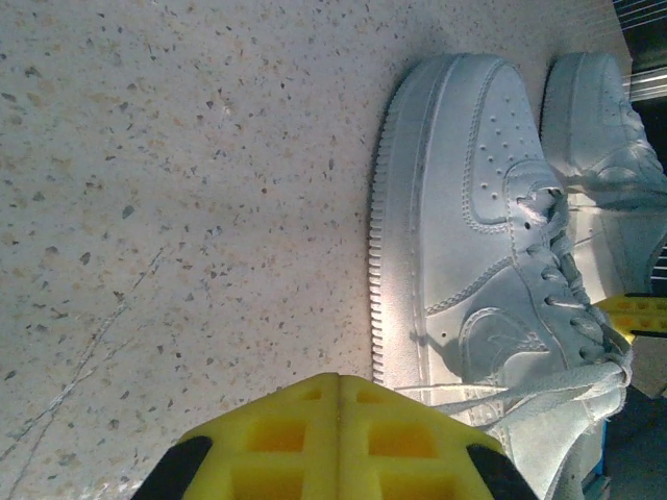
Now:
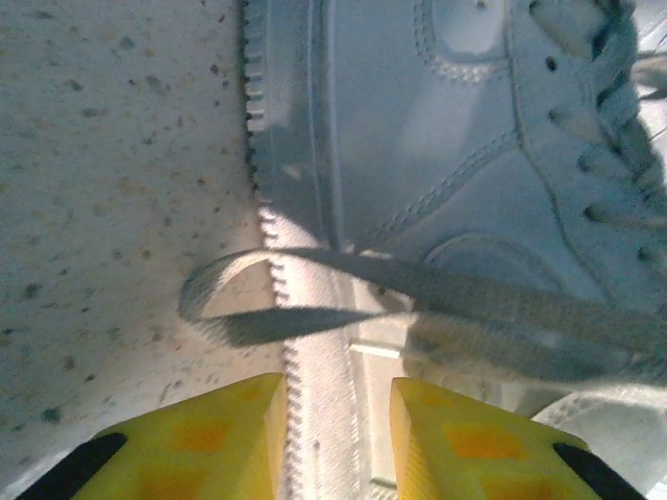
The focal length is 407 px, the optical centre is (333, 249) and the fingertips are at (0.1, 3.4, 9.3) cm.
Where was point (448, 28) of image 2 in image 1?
[479, 207]
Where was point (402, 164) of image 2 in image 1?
[456, 271]
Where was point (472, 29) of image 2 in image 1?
[490, 208]
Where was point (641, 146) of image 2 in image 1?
[572, 268]
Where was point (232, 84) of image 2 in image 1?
[363, 221]
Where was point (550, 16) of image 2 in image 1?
[527, 203]
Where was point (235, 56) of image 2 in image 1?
[365, 207]
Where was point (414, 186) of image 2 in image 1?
[462, 282]
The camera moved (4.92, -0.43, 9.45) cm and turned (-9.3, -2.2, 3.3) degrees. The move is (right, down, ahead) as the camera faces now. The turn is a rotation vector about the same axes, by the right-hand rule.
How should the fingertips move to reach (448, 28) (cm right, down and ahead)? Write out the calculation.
In image 1: (479, 207)
Lens distortion: small
Without the rotation = (479, 207) rotated by (9.3, 2.2, -3.3) degrees = (497, 128)
Disparity in y = 128 - 28 = 100 px
Pixels from centre = 128 - 249 = -121 px
Depth = (focal length * move down - pixels from centre * move ahead) / disparity = (407 * (-0.43) - (-121) * 9.45) / 100 = (-175.01 - (-1143.45)) / 100 = 968.44 / 100 = 9.7 cm
Right of the camera = (x - centre x) * depth / focal length = (448 - 333) * 9.7 / 407 = 2.7 cm
Down from the camera = (y - centre y) * depth / focal length = (28 - 249) * 9.7 / 407 = -5.3 cm
From the fingertips = (right, down, depth) - fingertips = (2.7, -5.3, 9.7) - (0.1, 3.4, 9.3) = (2.6, -8.7, 0.4) cm
Between the fingers? no
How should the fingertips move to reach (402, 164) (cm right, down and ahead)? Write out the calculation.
In image 1: (456, 271)
Lens distortion: small
Without the rotation = (456, 271) rotated by (9.3, 2.2, -3.3) degrees = (473, 197)
Disparity in x = 473 - 402 = 71 px
Pixels from centre = 473 - 333 = 140 px
Depth = (focal length * move right - pixels from centre * move ahead) / disparity = (407 * 4.92 - 140 * 9.45) / 71 = (2002.44 - 1323) / 71 = 679.44 / 71 = 9.6 cm
Right of the camera = (x - centre x) * depth / focal length = (402 - 333) * 9.6 / 407 = 1.6 cm
Down from the camera = (y - centre y) * depth / focal length = (164 - 249) * 9.6 / 407 = -2.0 cm
From the fingertips = (right, down, depth) - fingertips = (1.6, -2.0, 9.6) - (0.1, 3.4, 9.3) = (1.5, -5.4, 0.3) cm
Between the fingers? no
